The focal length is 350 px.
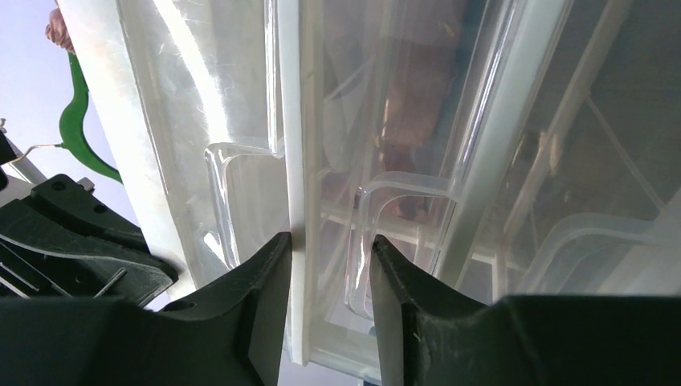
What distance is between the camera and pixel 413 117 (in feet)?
0.630

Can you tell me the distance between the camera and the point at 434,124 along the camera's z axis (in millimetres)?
192

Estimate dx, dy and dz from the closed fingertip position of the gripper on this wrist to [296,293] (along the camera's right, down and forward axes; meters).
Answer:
(-0.015, 0.026, 0.010)

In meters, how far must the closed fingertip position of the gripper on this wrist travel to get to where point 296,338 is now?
0.064

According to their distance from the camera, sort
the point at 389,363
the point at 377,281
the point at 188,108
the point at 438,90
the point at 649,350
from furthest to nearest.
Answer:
the point at 438,90
the point at 188,108
the point at 377,281
the point at 389,363
the point at 649,350

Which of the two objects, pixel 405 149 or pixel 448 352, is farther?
pixel 405 149

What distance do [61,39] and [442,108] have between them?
13.12 inches

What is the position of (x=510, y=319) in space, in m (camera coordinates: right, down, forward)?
(0.017, 0.012, 0.034)

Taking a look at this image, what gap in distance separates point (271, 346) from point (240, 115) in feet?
0.308

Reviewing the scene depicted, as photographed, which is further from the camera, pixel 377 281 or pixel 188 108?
pixel 188 108

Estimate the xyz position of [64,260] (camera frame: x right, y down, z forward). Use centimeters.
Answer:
(-17.2, 4.0, 21.7)

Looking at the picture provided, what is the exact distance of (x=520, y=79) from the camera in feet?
0.288

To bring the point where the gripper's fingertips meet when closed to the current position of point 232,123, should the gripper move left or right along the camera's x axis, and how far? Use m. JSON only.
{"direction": "left", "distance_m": 0.041}

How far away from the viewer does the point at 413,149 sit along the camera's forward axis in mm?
198

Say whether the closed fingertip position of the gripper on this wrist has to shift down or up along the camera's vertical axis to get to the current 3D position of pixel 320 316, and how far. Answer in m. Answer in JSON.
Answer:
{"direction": "down", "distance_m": 0.045}

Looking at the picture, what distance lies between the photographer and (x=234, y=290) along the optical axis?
0.274ft

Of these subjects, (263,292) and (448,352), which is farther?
(263,292)

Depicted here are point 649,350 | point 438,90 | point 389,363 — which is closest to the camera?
point 649,350

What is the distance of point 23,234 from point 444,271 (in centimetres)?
23.7

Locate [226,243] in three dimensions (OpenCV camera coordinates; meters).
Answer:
(-0.058, 0.024, 0.181)

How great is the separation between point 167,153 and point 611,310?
16.4cm

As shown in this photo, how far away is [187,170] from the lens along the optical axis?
163 mm

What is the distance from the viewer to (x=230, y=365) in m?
0.061

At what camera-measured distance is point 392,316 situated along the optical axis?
3.20 inches

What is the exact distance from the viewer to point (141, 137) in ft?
0.493

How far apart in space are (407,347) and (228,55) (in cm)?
11.8

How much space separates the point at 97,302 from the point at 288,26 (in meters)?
0.090
